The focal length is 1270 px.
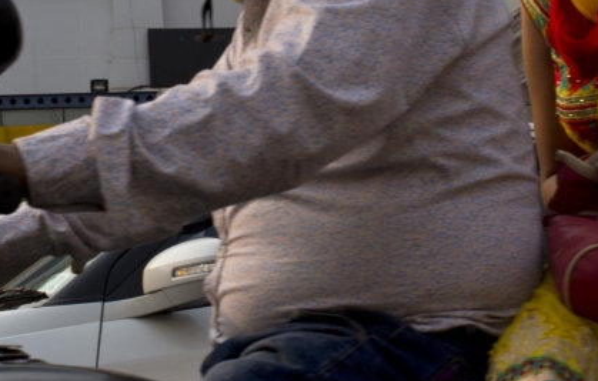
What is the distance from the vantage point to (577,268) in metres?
1.73

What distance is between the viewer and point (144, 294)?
4753mm

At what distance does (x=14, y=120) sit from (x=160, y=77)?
216 cm

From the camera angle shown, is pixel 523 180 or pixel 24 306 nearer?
pixel 523 180

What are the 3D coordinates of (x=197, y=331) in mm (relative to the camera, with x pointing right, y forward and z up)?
(-371, 4666, -514)

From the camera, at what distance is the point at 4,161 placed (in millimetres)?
1501

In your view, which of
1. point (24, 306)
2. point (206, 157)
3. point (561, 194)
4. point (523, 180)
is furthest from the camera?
point (24, 306)

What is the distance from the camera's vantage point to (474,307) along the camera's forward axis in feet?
5.65

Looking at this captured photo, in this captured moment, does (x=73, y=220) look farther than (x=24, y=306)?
No

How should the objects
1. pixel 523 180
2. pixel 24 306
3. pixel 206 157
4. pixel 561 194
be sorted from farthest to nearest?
pixel 24 306 > pixel 561 194 > pixel 523 180 > pixel 206 157

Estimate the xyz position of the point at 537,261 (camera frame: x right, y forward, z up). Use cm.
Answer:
(33, 180, -10)

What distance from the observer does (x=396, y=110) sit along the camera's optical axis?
1596 millimetres

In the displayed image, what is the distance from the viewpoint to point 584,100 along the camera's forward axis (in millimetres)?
2209

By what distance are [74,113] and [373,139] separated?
16809 millimetres

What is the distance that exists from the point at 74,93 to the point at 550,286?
665 inches

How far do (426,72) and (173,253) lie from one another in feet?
9.22

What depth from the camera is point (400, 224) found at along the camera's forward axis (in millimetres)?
1696

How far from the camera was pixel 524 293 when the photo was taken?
1781 mm

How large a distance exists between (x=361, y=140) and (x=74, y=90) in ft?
55.9

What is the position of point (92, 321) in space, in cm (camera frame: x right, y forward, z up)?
(-76, 470, -48)

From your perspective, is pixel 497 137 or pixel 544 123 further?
pixel 544 123

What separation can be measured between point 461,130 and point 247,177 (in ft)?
1.15

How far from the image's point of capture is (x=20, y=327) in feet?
15.3
